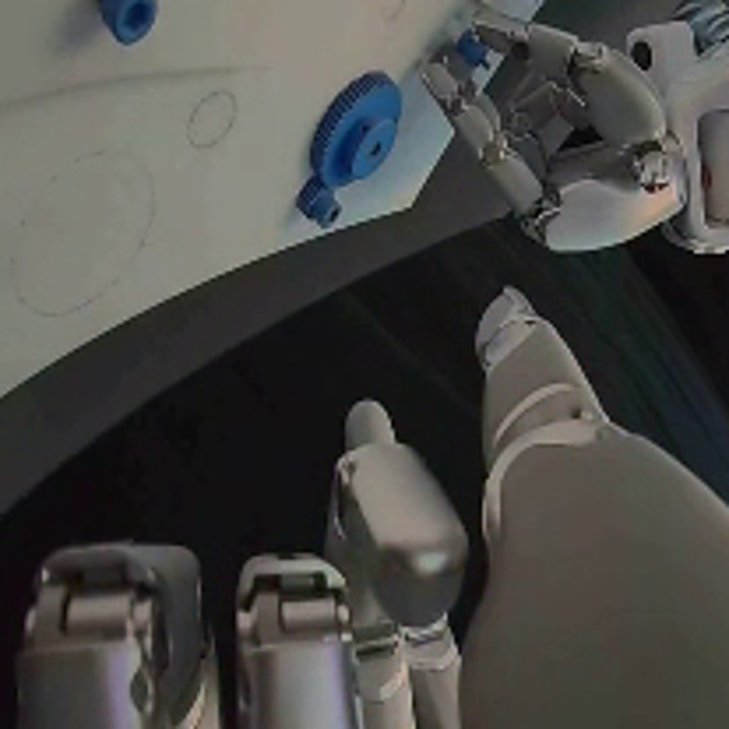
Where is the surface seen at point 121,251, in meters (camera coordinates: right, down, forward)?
(-0.110, -0.044, 0.209)

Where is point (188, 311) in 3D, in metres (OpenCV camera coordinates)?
(-0.109, -0.029, 0.296)

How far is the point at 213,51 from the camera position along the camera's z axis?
0.570 ft

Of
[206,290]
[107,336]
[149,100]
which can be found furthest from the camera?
[206,290]

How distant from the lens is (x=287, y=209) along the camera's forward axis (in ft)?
0.964

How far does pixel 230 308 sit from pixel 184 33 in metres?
0.192

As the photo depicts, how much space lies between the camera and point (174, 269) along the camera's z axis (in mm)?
247

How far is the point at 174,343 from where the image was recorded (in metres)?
0.302

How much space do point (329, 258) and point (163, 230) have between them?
8.12 inches

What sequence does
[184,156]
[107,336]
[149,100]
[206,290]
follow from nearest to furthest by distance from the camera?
[149,100] → [184,156] → [107,336] → [206,290]

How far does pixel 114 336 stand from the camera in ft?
0.816

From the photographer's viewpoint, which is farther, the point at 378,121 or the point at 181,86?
the point at 378,121

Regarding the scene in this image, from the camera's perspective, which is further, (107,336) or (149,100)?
(107,336)

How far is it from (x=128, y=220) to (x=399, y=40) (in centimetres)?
15.6

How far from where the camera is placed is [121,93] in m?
0.156

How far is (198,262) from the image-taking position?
10.27 inches

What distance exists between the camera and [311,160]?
0.272 metres

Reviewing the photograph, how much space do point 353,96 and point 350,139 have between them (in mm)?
21

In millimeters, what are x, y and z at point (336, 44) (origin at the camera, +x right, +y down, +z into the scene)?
(-19, -124, 221)

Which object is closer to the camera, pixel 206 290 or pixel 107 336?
pixel 107 336

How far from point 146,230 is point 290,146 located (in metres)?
0.083

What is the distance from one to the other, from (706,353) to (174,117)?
10.639 feet

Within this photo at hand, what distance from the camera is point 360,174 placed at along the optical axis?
288mm
